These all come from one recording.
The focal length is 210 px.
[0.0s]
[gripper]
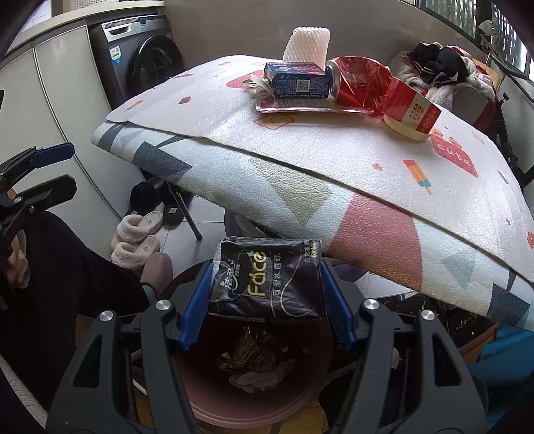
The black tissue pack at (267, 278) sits 10.9 cm from the camera.
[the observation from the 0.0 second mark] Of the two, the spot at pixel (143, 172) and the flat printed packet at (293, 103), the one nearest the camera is the flat printed packet at (293, 103).
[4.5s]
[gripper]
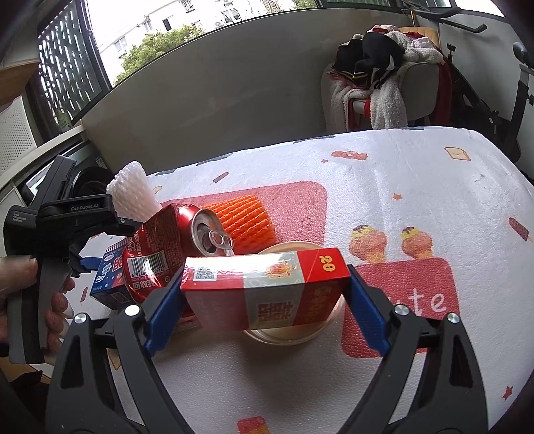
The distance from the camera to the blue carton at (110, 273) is 17.2 cm.
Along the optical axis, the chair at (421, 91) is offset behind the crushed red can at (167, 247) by 36.7 cm.
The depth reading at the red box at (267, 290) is 9.6 cm.
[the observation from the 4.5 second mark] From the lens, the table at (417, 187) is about 19.2 cm away.
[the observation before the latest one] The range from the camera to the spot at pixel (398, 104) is 20.3 cm.
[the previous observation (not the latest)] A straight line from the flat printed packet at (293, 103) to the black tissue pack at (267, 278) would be 23.6 cm long.
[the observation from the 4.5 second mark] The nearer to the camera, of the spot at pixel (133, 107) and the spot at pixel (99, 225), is the spot at pixel (99, 225).
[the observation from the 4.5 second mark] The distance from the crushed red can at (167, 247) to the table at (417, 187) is 27.2 cm.
